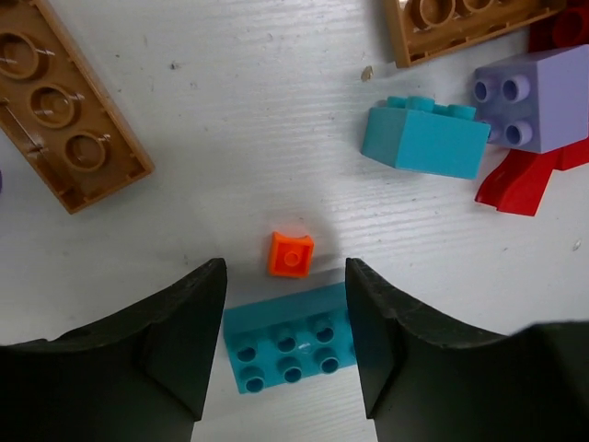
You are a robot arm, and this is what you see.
Query: Ranking the surface at (304, 253) and the surface at (204, 327) by distance from the camera, which comes out farther?
Result: The surface at (304, 253)
Query: How much distance lies between the surface at (403, 284) and the surface at (371, 410), point to point? No need to be exact. Say it as you would aloud.
Result: Eight centimetres
Query: quick check: the surface at (111, 261) or the surface at (371, 410) closer to cam?
Result: The surface at (371, 410)
Query: how far away is the surface at (106, 304) from the surface at (304, 253)
No need to be exact. Say it as you would aloud.
Result: Eight centimetres
Query: Estimate how far from the lens the surface at (193, 389) is. No need to be exact. Say it as you would aloud.
Result: Ten centimetres
Query: What's the distance to the surface at (403, 284) from the camera position? No need to be exact. Say it as you would aloud.
Result: Seventeen centimetres
